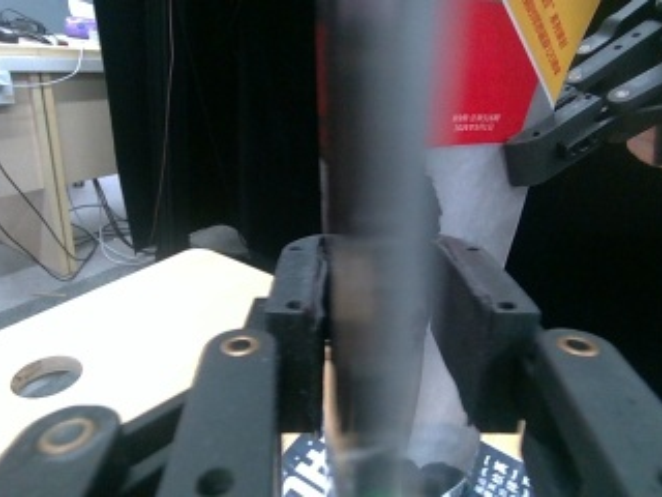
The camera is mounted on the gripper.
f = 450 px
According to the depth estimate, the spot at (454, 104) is 16.4 cm from the camera.
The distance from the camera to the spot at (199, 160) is 147.9 cm.
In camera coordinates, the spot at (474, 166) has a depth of 18.2 cm.
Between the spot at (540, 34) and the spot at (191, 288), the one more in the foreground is the spot at (540, 34).
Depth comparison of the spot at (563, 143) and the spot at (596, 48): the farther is the spot at (596, 48).
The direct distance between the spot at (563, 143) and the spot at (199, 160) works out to 142.8 cm.
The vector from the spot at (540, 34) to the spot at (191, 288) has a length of 42.8 cm.
